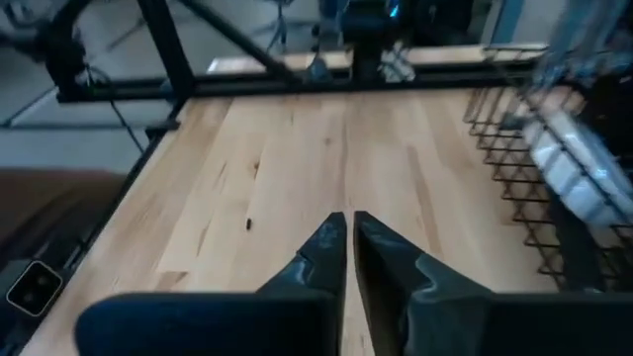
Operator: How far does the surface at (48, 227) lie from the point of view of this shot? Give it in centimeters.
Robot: The surface at (48, 227) sits about 56.1 cm away.
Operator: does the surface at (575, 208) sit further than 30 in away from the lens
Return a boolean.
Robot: False
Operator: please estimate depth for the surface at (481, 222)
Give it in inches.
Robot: That's 14.8 in.
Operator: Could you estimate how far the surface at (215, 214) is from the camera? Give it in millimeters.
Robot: 414 mm, roughly.
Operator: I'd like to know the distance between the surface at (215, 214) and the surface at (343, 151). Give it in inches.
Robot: Best guess: 8.1 in.
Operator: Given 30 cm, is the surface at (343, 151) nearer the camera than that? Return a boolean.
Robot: False
